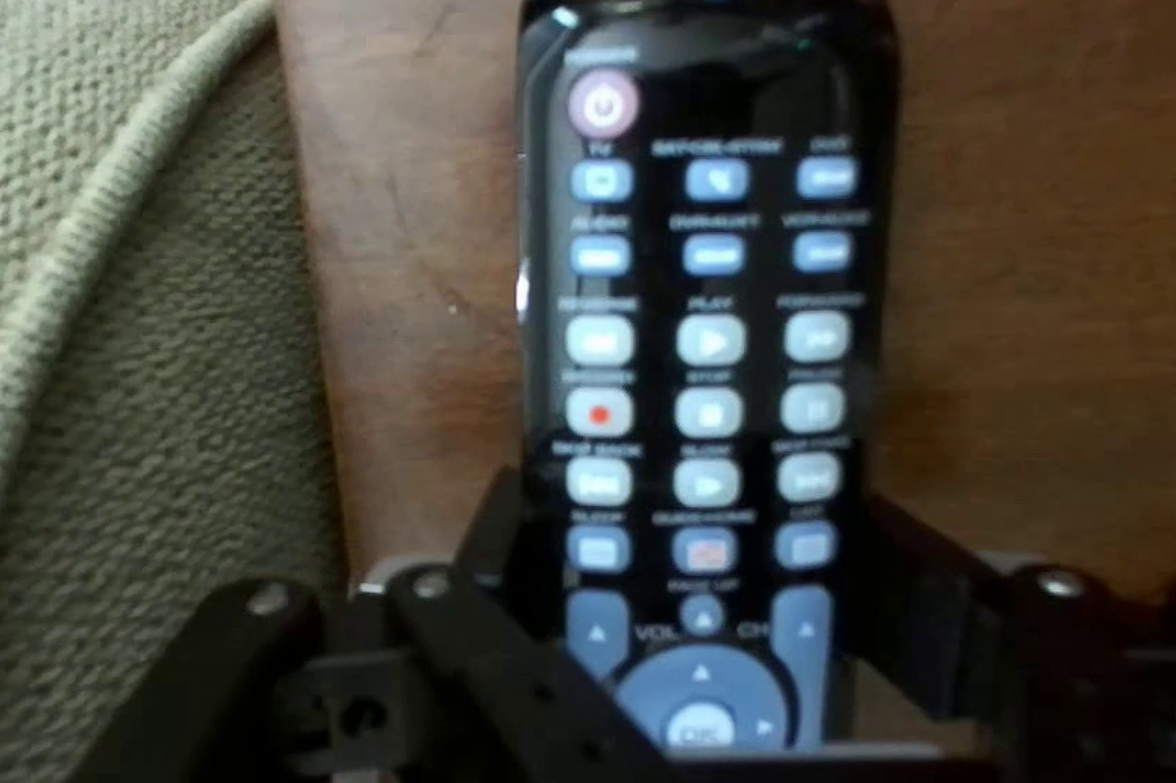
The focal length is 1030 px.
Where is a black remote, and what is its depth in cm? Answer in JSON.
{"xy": [711, 72], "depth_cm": 12.7}
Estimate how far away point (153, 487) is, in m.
0.165
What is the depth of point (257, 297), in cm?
19.5
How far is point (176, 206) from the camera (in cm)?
18.3
